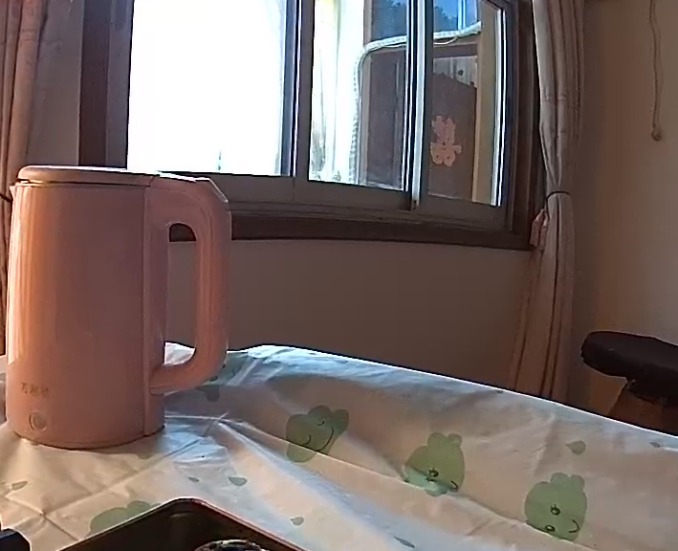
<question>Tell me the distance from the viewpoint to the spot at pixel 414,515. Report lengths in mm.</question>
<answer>The spot at pixel 414,515 sits about 351mm away.</answer>
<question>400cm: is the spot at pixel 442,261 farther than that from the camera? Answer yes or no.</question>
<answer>no</answer>
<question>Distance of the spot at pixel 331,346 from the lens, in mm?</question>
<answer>Roughly 1641mm.</answer>
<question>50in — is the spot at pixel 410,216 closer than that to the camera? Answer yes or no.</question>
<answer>no</answer>
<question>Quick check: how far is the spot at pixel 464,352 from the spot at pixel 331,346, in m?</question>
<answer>My estimate is 0.681m.</answer>
